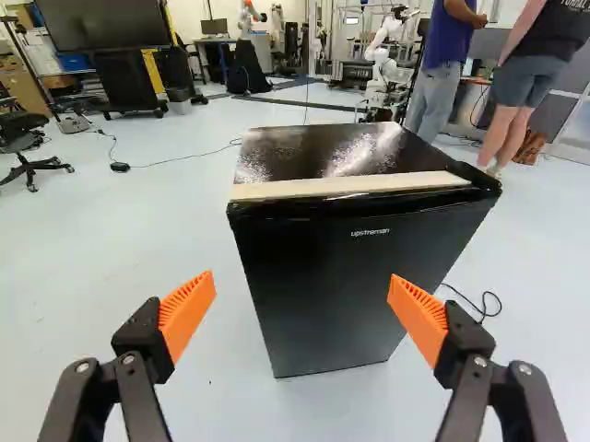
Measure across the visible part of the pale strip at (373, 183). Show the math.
Real size: about 42.4 cm
Edge pixels: (231, 192), (463, 178)
Size in pixels = sqrt((463 - 231)^2 + (192 - 178)^2) = 232 px
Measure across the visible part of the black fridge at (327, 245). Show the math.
Real size: about 45.6 cm
Edge pixels: (241, 256), (477, 227)
Size in pixels = sqrt((477 - 241)^2 + (256 - 227)^2) = 238 px
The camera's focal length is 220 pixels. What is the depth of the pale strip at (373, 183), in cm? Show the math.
Depth = focal length * real size / size in pixels = 220 * 42.4 / 232 = 40.2 cm
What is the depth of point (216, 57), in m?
5.863
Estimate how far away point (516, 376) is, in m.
0.096
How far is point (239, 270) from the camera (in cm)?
126.1
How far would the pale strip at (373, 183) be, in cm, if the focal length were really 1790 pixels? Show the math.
Depth = focal length * real size / size in pixels = 1790 * 42.4 / 232 = 327.1 cm
